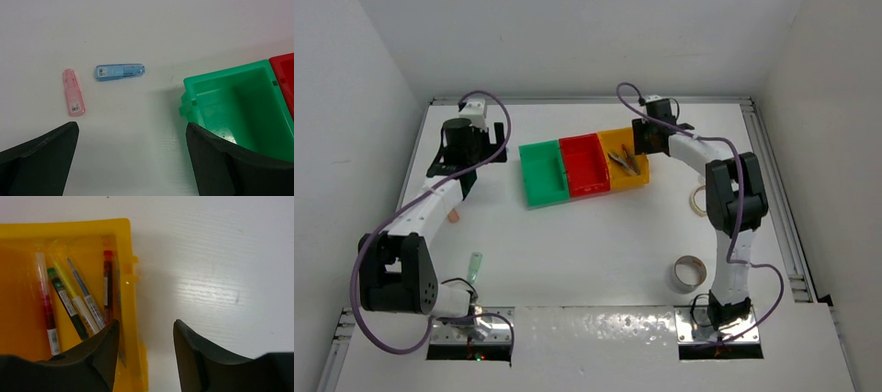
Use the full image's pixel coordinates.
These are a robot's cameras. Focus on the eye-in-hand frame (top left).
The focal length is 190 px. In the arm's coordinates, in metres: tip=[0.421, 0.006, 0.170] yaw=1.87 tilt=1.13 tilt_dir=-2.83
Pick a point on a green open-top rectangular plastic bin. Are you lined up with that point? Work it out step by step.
Green open-top rectangular plastic bin: pixel (255, 102)
Spot straight below the gripper: (138, 140)
Gap right in the picture ≈ 0.183 m
Gap up in the picture ≈ 0.056 m
Picture right, in the arm's axes = (cos(yaw), sin(yaw)) = (cos(1.87), sin(1.87)) = (-0.295, 0.956)
Picture up, in the arm's axes = (-sin(yaw), cos(yaw)) = (-0.956, -0.295)
Move = gap right × picture right + gap up × picture up = 0.183 × (-0.295, 0.956) + 0.056 × (-0.956, -0.295) = (-0.108, 0.158) m
Target = tip + move = (0.421, 0.006) + (-0.108, 0.158) = (0.313, 0.164) m
Length of the move = √((-0.108)² + 0.158²) = 0.191 m
Lined up (within 0.02 m)? 0.191 ≥ 0.02, so no
